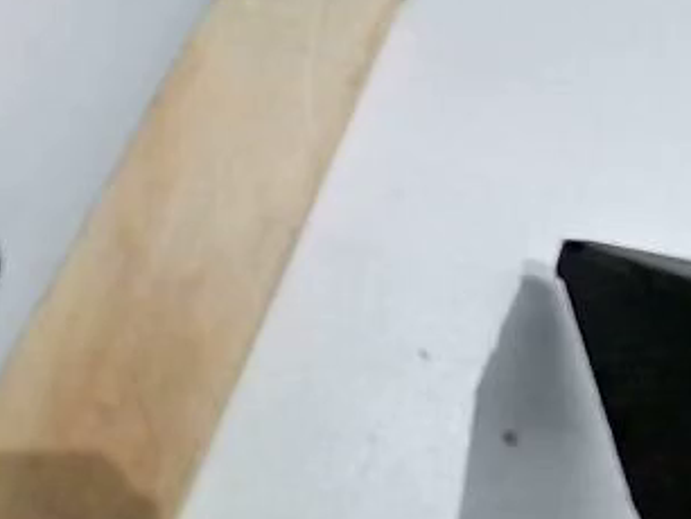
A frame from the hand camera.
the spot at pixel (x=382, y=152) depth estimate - 11.5 cm
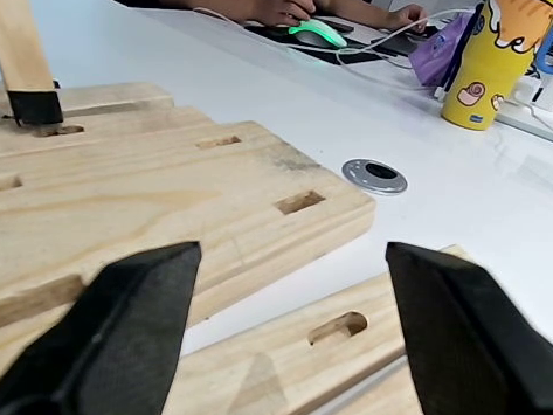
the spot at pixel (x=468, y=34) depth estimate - 49.2 cm
